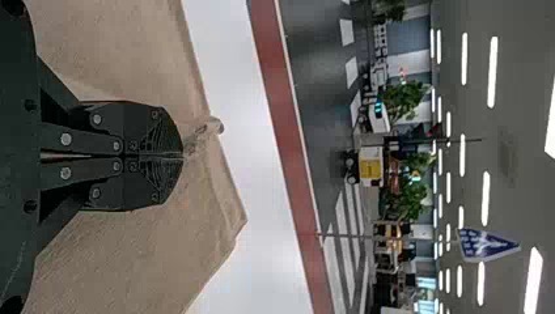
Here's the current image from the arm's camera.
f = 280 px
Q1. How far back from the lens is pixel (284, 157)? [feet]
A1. ~9.8 ft

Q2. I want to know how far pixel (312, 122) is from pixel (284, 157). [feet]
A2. ~3.5 ft

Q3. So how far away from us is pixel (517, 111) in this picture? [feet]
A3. ~14.0 ft

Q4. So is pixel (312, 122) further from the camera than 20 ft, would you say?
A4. no

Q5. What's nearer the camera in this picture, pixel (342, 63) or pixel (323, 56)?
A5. pixel (323, 56)

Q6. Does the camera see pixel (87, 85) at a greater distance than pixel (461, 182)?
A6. no

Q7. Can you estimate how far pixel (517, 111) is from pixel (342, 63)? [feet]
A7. ~10.2 ft

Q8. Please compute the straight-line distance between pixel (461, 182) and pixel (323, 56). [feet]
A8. ~21.1 ft

